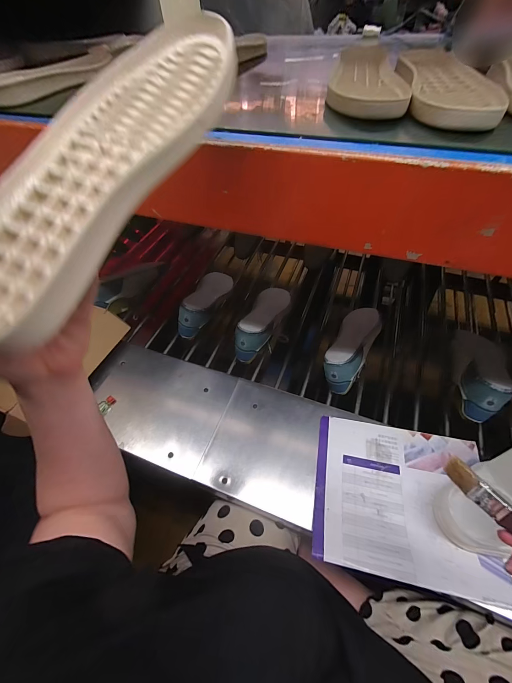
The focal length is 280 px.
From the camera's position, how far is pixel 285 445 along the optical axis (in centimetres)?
56.8

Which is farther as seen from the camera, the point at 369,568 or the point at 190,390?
the point at 190,390

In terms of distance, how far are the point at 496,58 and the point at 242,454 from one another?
1219mm

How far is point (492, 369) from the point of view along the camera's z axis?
0.562 metres

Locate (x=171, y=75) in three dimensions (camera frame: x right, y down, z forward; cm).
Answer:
(-7.3, -22.8, 24.2)

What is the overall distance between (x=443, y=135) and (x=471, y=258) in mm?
173

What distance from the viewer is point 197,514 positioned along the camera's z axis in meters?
0.639

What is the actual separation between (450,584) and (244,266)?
0.925 m

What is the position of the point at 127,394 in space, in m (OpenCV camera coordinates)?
(-0.298, 0.123, 0.651)

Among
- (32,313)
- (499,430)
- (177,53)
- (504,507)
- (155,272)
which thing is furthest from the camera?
(155,272)

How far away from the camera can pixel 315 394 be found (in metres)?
0.941

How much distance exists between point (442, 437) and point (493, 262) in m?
0.398

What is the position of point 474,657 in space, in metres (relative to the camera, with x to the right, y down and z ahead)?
(0.328, 0.474, 0.423)

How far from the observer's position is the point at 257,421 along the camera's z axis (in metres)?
0.600

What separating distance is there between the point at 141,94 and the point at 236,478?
56.0 cm

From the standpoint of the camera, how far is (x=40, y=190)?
0.207 metres

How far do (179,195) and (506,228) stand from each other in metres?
0.389

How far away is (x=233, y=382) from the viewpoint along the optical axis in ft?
2.169

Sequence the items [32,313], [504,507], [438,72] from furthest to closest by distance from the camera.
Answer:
1. [438,72]
2. [504,507]
3. [32,313]

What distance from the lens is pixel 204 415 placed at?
614mm

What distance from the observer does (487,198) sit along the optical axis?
26.4cm

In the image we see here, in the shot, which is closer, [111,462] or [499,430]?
[111,462]

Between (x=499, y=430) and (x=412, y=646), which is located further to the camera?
(x=499, y=430)
